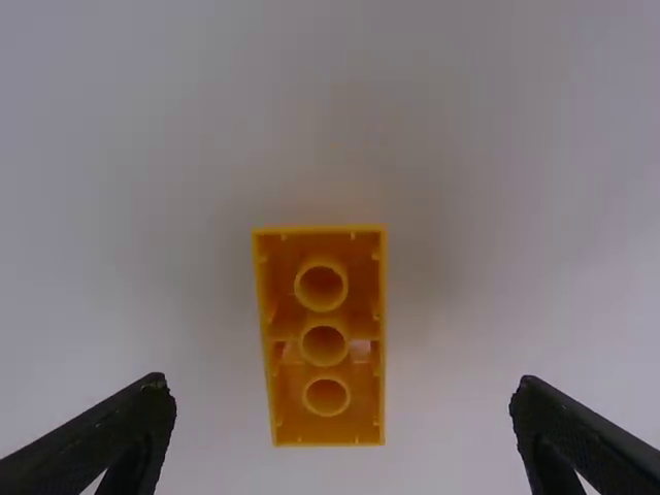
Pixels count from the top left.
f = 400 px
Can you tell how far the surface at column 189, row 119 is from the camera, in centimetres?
Approx. 10.8 cm.
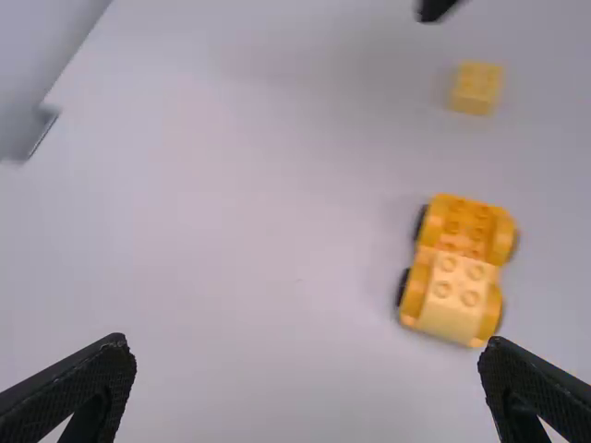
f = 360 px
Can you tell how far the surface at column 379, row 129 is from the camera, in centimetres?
Approx. 30.0 cm.
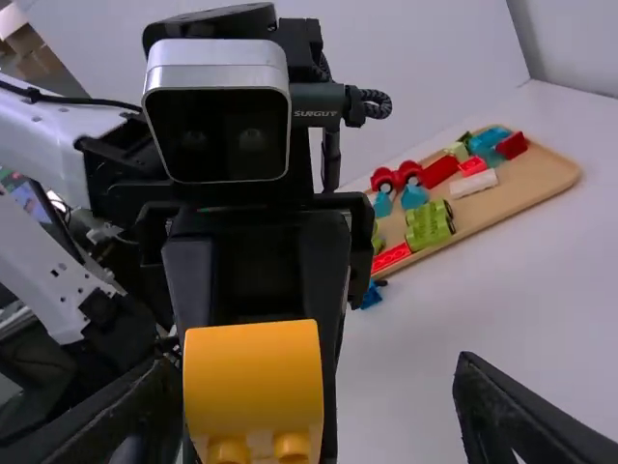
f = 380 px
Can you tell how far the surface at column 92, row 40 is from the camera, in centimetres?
Approx. 66.5 cm.
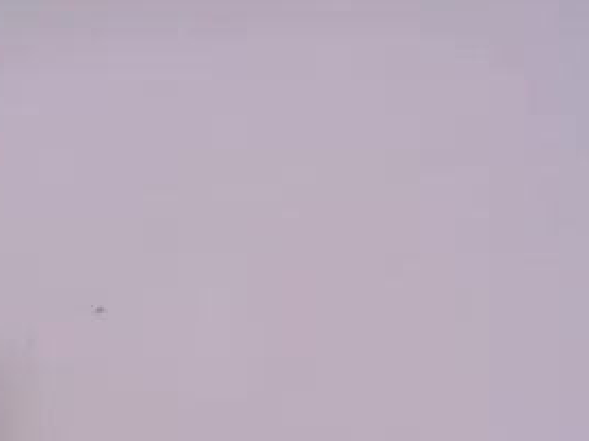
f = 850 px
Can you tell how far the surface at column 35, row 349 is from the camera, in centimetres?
Approx. 23.5 cm.
